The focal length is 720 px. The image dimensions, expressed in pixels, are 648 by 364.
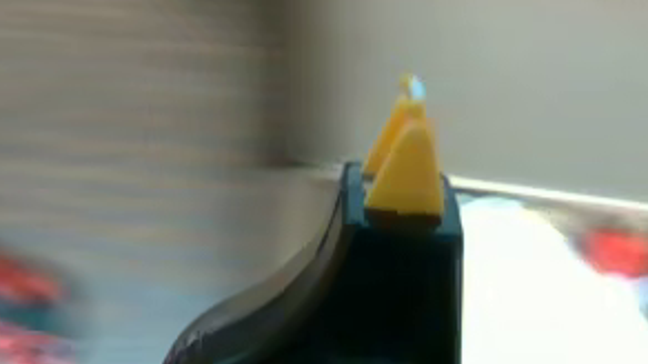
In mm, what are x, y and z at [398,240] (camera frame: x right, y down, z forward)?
(7, 6, 75)

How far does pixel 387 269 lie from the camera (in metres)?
0.075

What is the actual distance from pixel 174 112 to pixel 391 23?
0.095 meters

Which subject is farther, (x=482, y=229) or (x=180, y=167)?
(x=180, y=167)

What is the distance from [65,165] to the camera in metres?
0.280

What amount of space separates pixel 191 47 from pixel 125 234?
0.080 metres

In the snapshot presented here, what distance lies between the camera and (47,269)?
0.280 metres

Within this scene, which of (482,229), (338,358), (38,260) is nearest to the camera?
(338,358)

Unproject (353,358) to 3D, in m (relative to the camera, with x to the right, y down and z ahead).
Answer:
(0.003, 0.019, 0.077)

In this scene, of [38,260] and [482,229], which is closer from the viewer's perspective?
[482,229]

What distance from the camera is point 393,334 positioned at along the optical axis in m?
0.077

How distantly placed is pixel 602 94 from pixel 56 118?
0.205 meters

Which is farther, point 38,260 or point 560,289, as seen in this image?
point 38,260

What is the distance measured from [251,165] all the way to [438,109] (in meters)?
0.094

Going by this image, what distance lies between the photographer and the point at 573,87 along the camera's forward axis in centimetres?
25.8

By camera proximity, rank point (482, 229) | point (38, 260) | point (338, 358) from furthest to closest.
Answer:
point (38, 260), point (482, 229), point (338, 358)

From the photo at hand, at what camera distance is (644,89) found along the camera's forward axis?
26.7 cm

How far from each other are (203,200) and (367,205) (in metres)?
0.223

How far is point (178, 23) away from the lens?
28.8cm

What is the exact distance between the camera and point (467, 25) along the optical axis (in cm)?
26.8

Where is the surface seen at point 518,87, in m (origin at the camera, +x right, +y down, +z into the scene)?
(0.066, -0.033, 0.250)

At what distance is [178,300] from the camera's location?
29.2 centimetres

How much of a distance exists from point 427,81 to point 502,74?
1.21 inches
